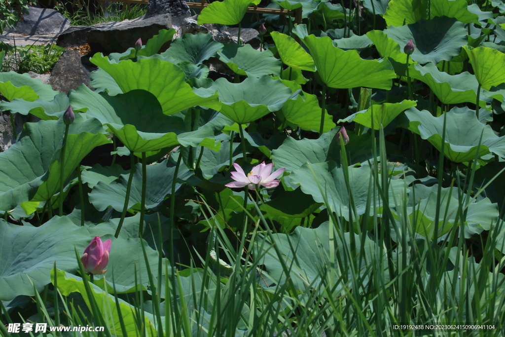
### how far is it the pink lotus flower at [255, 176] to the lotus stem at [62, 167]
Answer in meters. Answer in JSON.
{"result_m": 0.65}

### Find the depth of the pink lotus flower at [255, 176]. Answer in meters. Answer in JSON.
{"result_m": 1.85}

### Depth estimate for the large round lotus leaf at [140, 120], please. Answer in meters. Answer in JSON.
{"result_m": 2.16}

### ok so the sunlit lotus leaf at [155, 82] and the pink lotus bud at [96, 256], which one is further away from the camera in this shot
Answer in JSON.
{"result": "sunlit lotus leaf"}

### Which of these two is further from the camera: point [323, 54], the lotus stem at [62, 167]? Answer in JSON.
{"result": "point [323, 54]"}

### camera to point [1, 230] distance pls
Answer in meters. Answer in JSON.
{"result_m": 1.79}

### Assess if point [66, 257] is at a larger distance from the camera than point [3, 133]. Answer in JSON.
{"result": false}

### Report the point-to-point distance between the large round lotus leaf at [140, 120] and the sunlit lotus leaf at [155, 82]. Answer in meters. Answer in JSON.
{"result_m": 0.16}

